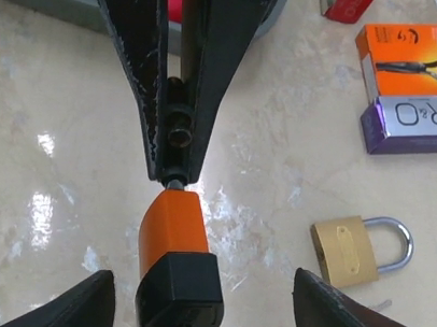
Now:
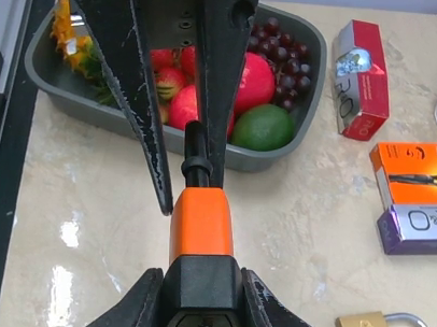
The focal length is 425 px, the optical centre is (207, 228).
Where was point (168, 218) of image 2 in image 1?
[124, 119]
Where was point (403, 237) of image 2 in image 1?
[388, 133]
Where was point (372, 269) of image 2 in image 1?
[353, 170]
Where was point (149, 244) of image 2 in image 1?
[103, 150]
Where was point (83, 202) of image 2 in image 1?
[24, 103]
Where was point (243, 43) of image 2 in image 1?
moved
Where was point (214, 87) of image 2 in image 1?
moved
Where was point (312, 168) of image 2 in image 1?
[289, 57]
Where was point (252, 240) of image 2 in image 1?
[220, 141]
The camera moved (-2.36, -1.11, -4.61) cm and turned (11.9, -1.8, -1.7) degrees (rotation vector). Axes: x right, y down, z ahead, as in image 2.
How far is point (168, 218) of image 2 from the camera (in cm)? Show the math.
Same point in image 1: (124, 119)
Lens distortion: small
Without the rotation = (124, 119) rotated by (-11.9, 1.8, 1.7) degrees = (142, 208)
Parallax in x = 142 − 168 = -26 px
Pixels from centre = 142 − 207 = -65 px
Depth = (focal length × move right − pixels from centre × move ahead) ÷ parallax = (425 × (-2.36) − (-65) × (-4.61)) ÷ (-26) = (-1003 − 299.65) ÷ (-26) = -1302.65 ÷ (-26) = 50.1 cm
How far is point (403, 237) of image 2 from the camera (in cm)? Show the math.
Same point in image 1: (388, 133)
Lens distortion: small
Without the rotation = (388, 133) rotated by (-11.9, 1.8, 1.7) degrees = (401, 228)
Parallax in y = 228 − 237 = -9 px, too small to triangulate
Depth ≈ 46.9 cm
